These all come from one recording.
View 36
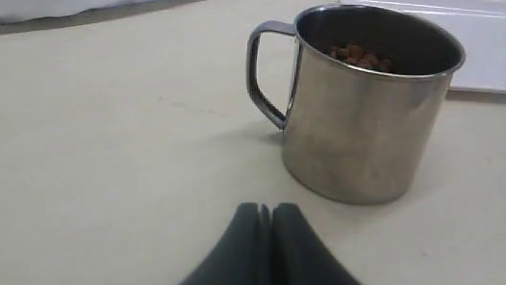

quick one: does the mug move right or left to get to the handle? Left.
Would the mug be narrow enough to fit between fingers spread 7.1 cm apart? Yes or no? No.
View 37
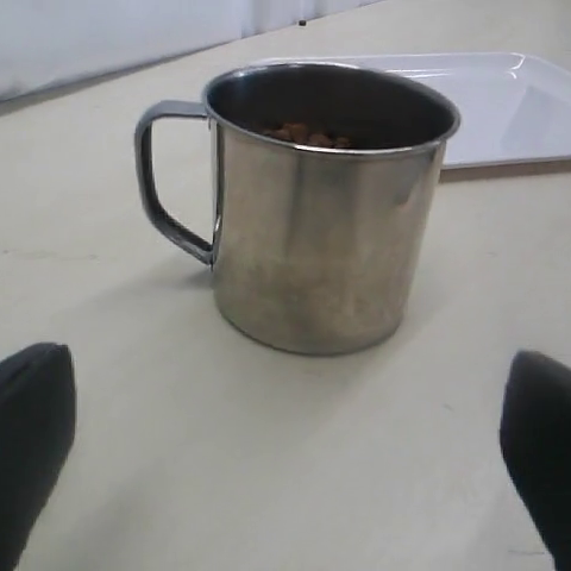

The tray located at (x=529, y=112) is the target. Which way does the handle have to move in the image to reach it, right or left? Right.
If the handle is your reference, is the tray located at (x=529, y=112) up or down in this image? Up.
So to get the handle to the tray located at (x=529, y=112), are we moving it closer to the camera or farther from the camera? Farther.
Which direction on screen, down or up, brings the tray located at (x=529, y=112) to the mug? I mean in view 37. Down.
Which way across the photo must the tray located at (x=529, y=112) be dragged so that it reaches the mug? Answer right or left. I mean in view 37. Left.
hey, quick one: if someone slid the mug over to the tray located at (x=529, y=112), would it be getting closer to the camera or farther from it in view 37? Farther.
